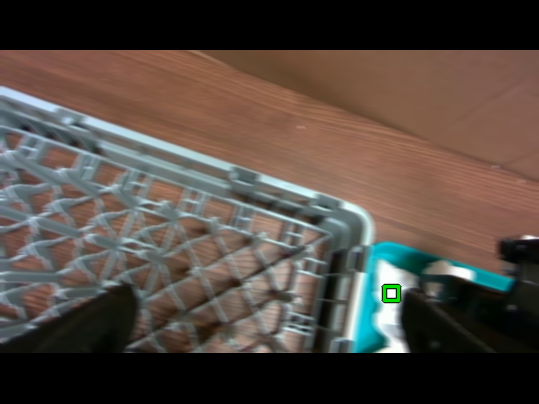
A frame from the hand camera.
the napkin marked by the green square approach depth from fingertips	20.5 cm
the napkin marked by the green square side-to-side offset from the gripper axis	right: 16.4 cm
